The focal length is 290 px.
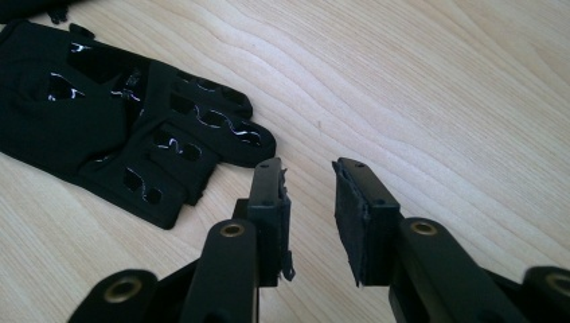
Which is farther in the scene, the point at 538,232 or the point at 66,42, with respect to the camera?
the point at 66,42

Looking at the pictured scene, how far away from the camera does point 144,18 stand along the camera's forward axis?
0.722 feet

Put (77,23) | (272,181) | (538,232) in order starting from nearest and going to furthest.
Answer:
(272,181) < (538,232) < (77,23)

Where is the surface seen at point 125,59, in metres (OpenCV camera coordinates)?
(-0.110, -0.071, 0.201)

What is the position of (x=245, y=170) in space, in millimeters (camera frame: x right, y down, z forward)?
(-25, 5, 187)

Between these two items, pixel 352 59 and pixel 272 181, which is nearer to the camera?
pixel 272 181

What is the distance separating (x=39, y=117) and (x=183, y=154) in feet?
0.32

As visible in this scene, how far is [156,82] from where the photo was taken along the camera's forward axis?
0.640 ft

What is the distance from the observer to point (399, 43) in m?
0.20

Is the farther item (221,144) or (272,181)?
(221,144)

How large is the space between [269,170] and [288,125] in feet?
0.33

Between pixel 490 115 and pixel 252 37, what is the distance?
0.17 metres

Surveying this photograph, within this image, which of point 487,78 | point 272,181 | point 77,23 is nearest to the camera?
point 272,181

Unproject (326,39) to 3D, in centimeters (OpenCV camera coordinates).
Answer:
(3.0, -8.7, 20.7)

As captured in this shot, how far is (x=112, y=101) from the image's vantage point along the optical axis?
0.19 meters

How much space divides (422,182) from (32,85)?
0.868ft

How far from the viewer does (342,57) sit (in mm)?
203

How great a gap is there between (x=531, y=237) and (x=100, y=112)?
275 mm

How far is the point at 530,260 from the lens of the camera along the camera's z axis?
6.53 inches

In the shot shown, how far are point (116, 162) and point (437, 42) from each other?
0.23 metres

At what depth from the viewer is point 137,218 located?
18.1cm

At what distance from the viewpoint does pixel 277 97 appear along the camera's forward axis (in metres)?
0.20

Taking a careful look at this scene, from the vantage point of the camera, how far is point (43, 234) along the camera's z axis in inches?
7.17
